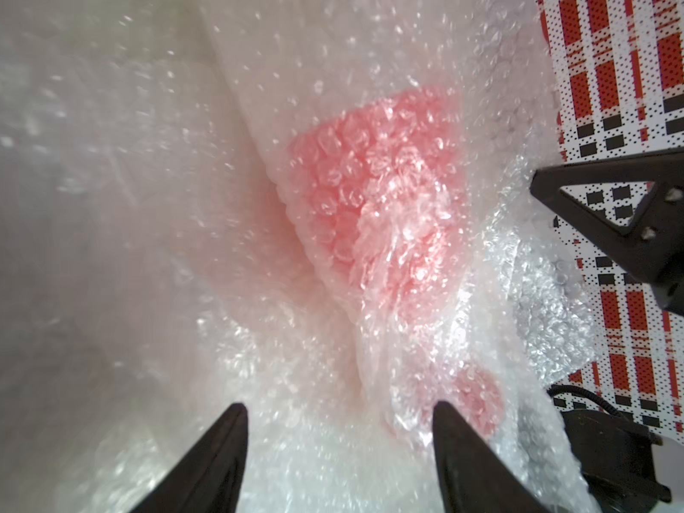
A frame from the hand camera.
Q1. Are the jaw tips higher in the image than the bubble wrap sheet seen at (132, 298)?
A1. no

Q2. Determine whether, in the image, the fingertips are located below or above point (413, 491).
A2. above

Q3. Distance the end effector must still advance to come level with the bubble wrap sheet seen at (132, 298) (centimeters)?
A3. 3.4 cm

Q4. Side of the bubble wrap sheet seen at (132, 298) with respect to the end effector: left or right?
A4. left

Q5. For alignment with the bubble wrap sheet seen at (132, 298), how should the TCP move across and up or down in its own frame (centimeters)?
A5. 8.3 cm left and 2.1 cm up

